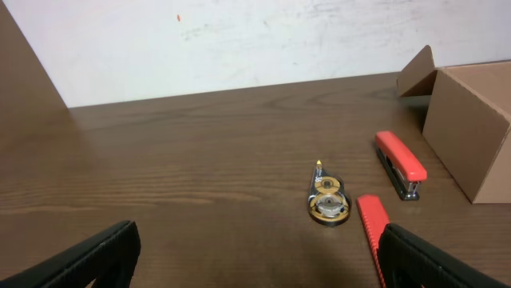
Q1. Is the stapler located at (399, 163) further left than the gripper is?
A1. nope

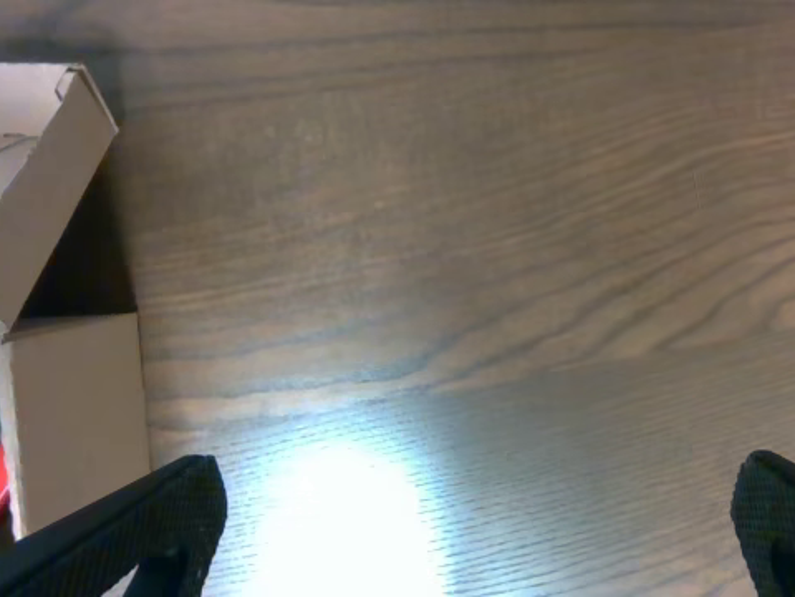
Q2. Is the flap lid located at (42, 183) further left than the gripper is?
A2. yep

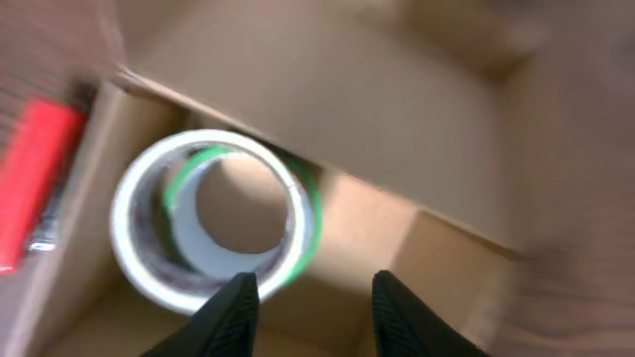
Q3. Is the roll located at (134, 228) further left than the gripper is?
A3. yep

